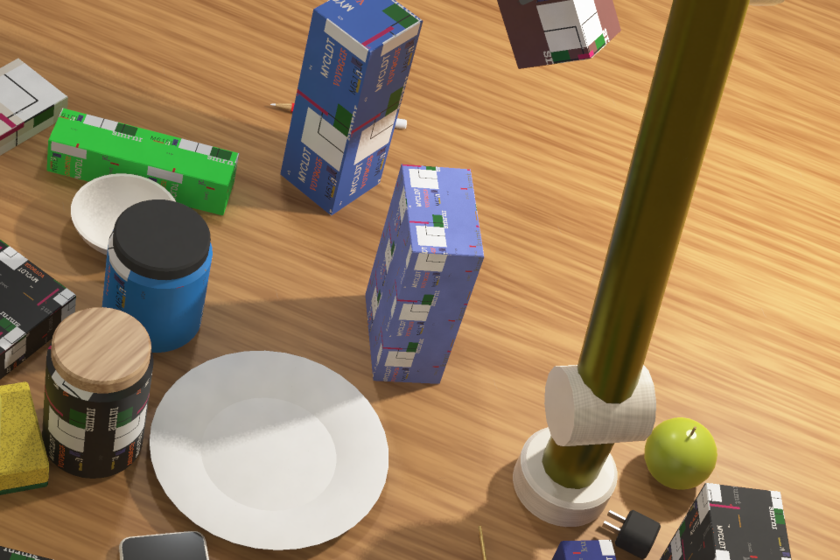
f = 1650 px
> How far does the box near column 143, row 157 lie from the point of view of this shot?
1.52 metres
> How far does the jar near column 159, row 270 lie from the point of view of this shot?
1.35 metres
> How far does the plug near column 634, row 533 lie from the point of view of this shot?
1.38 metres
